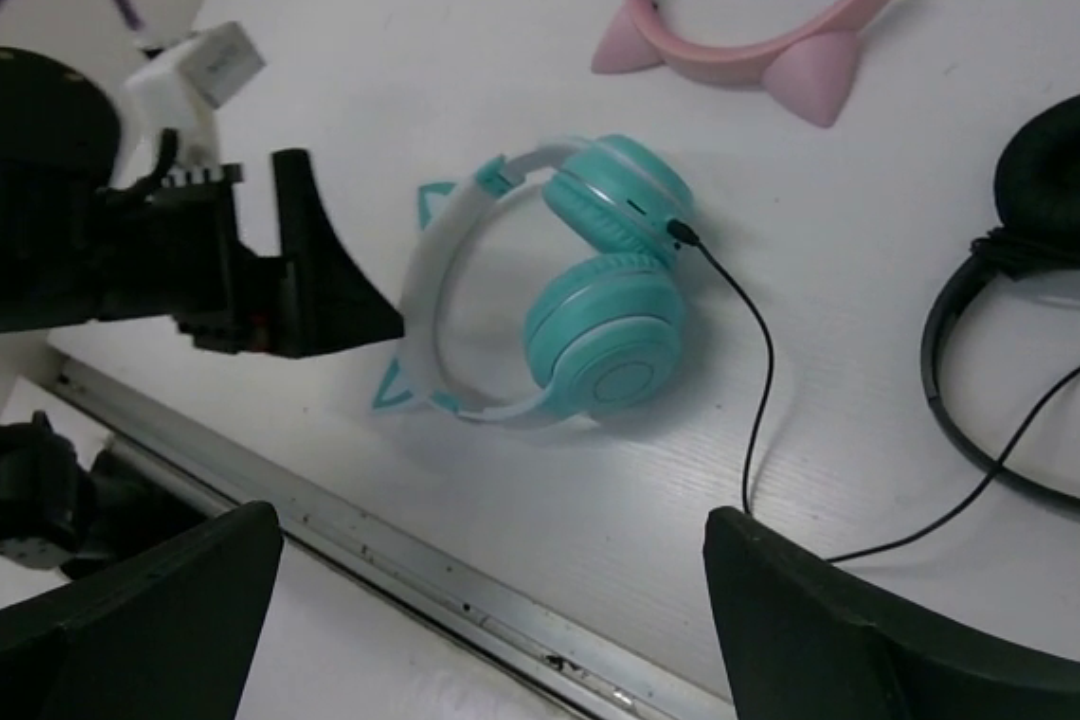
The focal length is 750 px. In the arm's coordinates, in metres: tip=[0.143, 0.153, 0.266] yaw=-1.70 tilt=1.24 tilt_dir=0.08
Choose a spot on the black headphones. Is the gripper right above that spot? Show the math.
Black headphones: pixel (1050, 184)
Going straight down, the gripper lands at: (775, 604)
Error right in the image ≈ 0.137 m
Error up in the image ≈ 0.164 m
Image right, in the arm's axes = (cos(yaw), sin(yaw)) = (cos(-1.70), sin(-1.70)) = (-0.129, -0.992)
Image up, in the arm's axes = (-sin(yaw), cos(yaw)) = (0.992, -0.129)
Move = error right × image right + error up × image up = 0.137 × (-0.129, -0.992) + 0.164 × (0.992, -0.129) = (0.145, -0.157) m
New position = tip + move = (0.143, 0.153) + (0.145, -0.157) = (0.288, -0.004) m
Length of the move = √(0.145² + (-0.157)²) = 0.214 m
Lined up (within 0.02 m)? 0.214 ≥ 0.02, so no
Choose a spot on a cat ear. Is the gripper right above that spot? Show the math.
Cat ear: pixel (624, 52)
Going straight down, the gripper lands at: (775, 604)
Error right in the image ≈ -0.057 m
Error up in the image ≈ 0.345 m
Image right, in the arm's axes = (cos(yaw), sin(yaw)) = (cos(-1.70), sin(-1.70)) = (-0.129, -0.992)
Image up, in the arm's axes = (-sin(yaw), cos(yaw)) = (0.992, -0.129)
Move = error right × image right + error up × image up = -0.057 × (-0.129, -0.992) + 0.345 × (0.992, -0.129) = (0.350, 0.012) m
New position = tip + move = (0.143, 0.153) + (0.350, 0.012) = (0.493, 0.165) m
Length of the move = √(0.350² + 0.012²) = 0.350 m
Lined up (within 0.02 m)? 0.350 ≥ 0.02, so no
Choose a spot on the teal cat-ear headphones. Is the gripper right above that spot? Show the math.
Teal cat-ear headphones: pixel (603, 326)
Going straight down, the gripper lands at: (775, 604)
Error right in the image ≈ -0.053 m
Error up in the image ≈ 0.127 m
Image right, in the arm's axes = (cos(yaw), sin(yaw)) = (cos(-1.70), sin(-1.70)) = (-0.129, -0.992)
Image up, in the arm's axes = (-sin(yaw), cos(yaw)) = (0.992, -0.129)
Move = error right × image right + error up × image up = -0.053 × (-0.129, -0.992) + 0.127 × (0.992, -0.129) = (0.133, 0.036) m
New position = tip + move = (0.143, 0.153) + (0.133, 0.036) = (0.276, 0.189) m
Length of the move = √(0.133² + 0.036²) = 0.138 m
Lined up (within 0.02 m)? 0.138 ≥ 0.02, so no
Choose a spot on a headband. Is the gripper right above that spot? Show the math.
Headband: pixel (806, 69)
Going straight down, the gripper lands at: (775, 604)
Error right in the image ≈ 0.048 m
Error up in the image ≈ 0.280 m
Image right, in the arm's axes = (cos(yaw), sin(yaw)) = (cos(-1.70), sin(-1.70)) = (-0.129, -0.992)
Image up, in the arm's axes = (-sin(yaw), cos(yaw)) = (0.992, -0.129)
Move = error right × image right + error up × image up = 0.048 × (-0.129, -0.992) + 0.280 × (0.992, -0.129) = (0.272, -0.084) m
New position = tip + move = (0.143, 0.153) + (0.272, -0.084) = (0.415, 0.069) m
Length of the move = √(0.272² + (-0.084)²) = 0.285 m
Lined up (within 0.02 m)? 0.285 ≥ 0.02, so no
